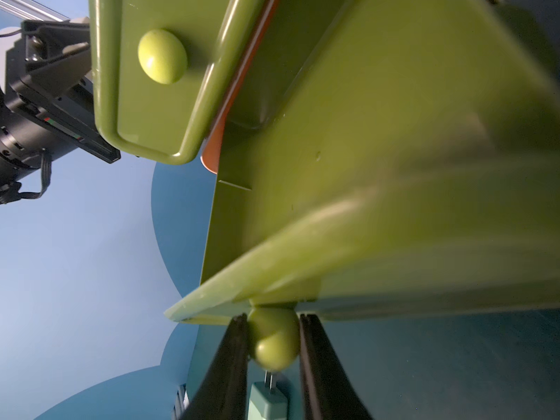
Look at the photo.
What's the range from the camera to the pale knob seen at [161, 56]? (in m) Tell me briefly.
Answer: The pale knob seen at [161, 56] has a depth from the camera of 0.102 m.
What's the range from the camera to the surface at [53, 377]? (in m) Tell me briefly.
Answer: The surface at [53, 377] has a depth from the camera of 0.502 m.
What's the range from the camera to the surface at [537, 314]? (in m) Tell me briefly.
Answer: The surface at [537, 314] has a depth from the camera of 0.119 m.
What's the range from the camera to the surface at [498, 327]? (in m) Tell me briefly.
Answer: The surface at [498, 327] has a depth from the camera of 0.130 m.
